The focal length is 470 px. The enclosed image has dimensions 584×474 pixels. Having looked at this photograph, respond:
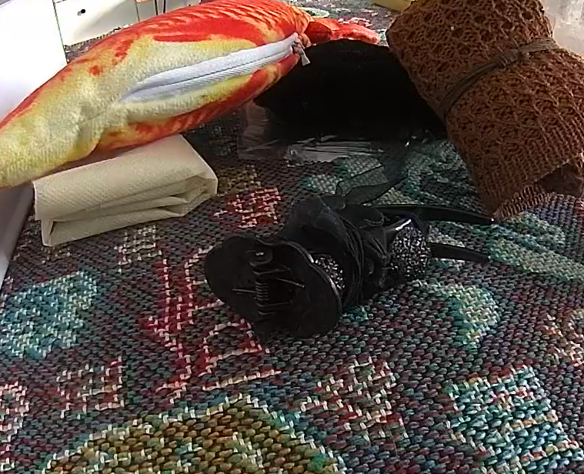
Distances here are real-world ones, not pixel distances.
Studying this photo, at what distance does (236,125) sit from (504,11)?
5.63 inches

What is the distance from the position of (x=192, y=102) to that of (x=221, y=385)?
100mm

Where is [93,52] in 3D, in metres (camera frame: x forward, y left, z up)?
(0.153, 0.071, 0.071)

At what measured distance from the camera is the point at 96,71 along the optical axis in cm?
14.7

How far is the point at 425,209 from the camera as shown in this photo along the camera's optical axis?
7.32 inches

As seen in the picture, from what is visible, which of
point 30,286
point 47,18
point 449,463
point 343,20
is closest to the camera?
point 449,463

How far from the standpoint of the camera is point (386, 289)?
0.15 metres

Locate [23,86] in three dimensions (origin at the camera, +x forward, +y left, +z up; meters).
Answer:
(0.212, 0.137, 0.087)

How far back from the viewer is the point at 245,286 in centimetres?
13.3

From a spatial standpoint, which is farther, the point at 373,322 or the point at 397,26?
the point at 397,26

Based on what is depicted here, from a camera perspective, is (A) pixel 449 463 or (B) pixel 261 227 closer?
(A) pixel 449 463

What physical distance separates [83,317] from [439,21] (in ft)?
0.58

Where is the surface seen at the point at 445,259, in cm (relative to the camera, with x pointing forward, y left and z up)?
(16.3, -5.4, -0.7)

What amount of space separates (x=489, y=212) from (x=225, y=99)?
111 mm

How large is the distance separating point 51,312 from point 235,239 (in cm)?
7.7

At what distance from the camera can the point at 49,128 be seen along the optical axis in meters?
0.14

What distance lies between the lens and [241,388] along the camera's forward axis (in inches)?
4.96

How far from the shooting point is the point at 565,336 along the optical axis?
134mm

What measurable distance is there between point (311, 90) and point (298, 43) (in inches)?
0.91

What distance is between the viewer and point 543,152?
0.504 ft

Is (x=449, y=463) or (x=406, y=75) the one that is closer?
(x=449, y=463)

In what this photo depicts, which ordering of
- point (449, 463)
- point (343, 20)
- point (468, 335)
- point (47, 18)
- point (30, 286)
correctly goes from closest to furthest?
point (449, 463), point (468, 335), point (30, 286), point (47, 18), point (343, 20)

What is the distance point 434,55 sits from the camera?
182mm
